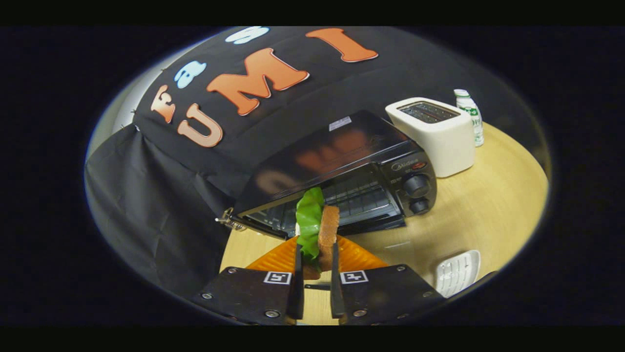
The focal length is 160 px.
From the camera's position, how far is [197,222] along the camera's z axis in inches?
37.25

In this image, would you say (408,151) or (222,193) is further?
(222,193)

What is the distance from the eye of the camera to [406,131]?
0.260 m

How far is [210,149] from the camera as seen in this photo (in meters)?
0.766

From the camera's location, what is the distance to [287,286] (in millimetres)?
62

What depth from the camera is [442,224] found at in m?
0.199

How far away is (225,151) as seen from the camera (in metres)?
0.777

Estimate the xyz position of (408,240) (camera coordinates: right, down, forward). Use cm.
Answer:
(15.7, 11.4, 22.3)

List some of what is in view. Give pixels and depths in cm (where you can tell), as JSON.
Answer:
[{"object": "orange plate", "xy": [359, 256], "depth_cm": 9.6}, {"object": "table", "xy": [488, 205]}, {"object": "toaster oven", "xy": [342, 171], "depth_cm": 17.7}, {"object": "sandwich", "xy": [317, 227], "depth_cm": 13.1}]

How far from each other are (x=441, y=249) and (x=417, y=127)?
0.738 feet

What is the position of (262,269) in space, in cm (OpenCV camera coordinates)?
(-3.4, 6.2, 8.2)

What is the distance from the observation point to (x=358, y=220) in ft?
0.952

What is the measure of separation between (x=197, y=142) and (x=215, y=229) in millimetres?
780

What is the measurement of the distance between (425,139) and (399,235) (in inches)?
7.44

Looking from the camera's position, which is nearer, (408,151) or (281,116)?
(408,151)

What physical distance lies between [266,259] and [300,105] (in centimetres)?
62.1

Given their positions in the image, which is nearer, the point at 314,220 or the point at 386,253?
the point at 314,220

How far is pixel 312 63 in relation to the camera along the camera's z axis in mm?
412
